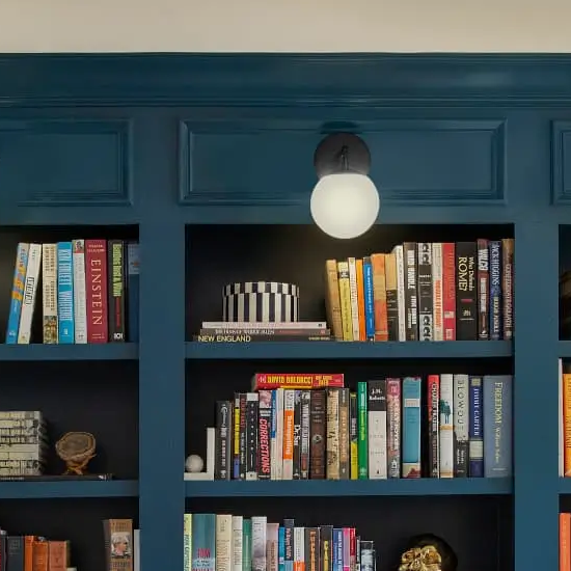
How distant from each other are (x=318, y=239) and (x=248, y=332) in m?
0.47

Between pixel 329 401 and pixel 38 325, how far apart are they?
0.79m

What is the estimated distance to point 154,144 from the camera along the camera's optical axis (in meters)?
3.70

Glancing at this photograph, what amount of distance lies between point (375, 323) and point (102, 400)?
0.81 meters

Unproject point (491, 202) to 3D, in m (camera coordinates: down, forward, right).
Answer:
(-0.21, 3.72, 0.53)

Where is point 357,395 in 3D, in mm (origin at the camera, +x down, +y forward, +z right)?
(283, 3678, 186)

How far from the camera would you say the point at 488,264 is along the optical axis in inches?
147

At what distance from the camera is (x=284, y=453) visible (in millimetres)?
3643

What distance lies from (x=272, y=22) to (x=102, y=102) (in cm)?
54

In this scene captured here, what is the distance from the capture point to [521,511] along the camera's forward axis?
3.63 meters

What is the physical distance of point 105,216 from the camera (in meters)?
3.68

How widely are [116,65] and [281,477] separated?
3.68 ft

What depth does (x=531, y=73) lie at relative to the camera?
370 centimetres

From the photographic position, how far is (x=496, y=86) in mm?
3703

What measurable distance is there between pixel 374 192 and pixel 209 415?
2.99 ft

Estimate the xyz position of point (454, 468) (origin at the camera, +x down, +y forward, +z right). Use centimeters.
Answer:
(48, 369, 44)

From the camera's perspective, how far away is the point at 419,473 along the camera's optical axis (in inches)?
146

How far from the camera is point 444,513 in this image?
3.95 metres
